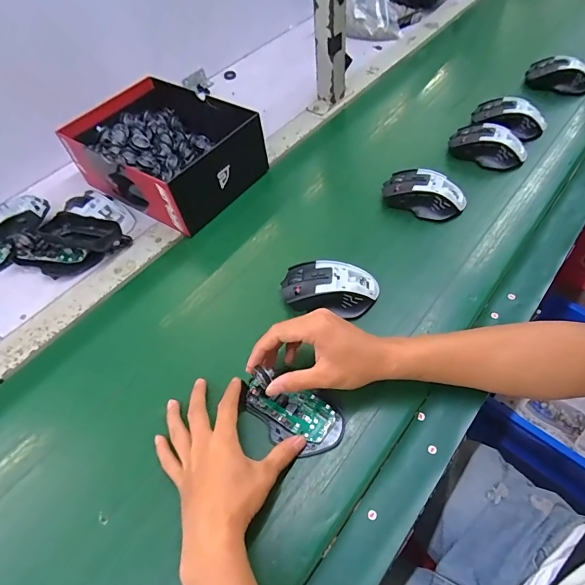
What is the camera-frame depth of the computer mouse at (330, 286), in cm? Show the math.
Opposite edges: (281, 282), (379, 295)
Actual size parallel to the image plane ≈ 11.9 cm
Size in the image = √((379 − 281)² + (295 − 282)²) = 99 px
Focal length ≈ 390 px
Distance from the camera = focal length × actual size / size in the image = 390 × 11.9 / 99 = 46.9 cm
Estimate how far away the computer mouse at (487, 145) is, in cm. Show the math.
Opposite edges: (453, 133), (525, 160)
Actual size parallel to the image plane ≈ 11.9 cm
Size in the image = √((525 − 453)² + (160 − 133)²) = 77 px
Distance from the camera = focal length × actual size / size in the image = 390 × 11.9 / 77 = 60.3 cm
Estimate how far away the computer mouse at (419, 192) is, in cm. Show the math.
Opposite edges: (387, 179), (464, 209)
Actual size parallel to the image plane ≈ 11.7 cm
Size in the image = √((464 − 387)² + (209 − 179)²) = 83 px
Distance from the camera = focal length × actual size / size in the image = 390 × 11.7 / 83 = 55.0 cm
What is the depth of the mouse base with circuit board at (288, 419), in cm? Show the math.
Opposite edges: (244, 393), (342, 440)
Actual size parallel to the image plane ≈ 11.1 cm
Size in the image = √((342 − 244)² + (440 − 393)²) = 109 px
Distance from the camera = focal length × actual size / size in the image = 390 × 11.1 / 109 = 39.7 cm
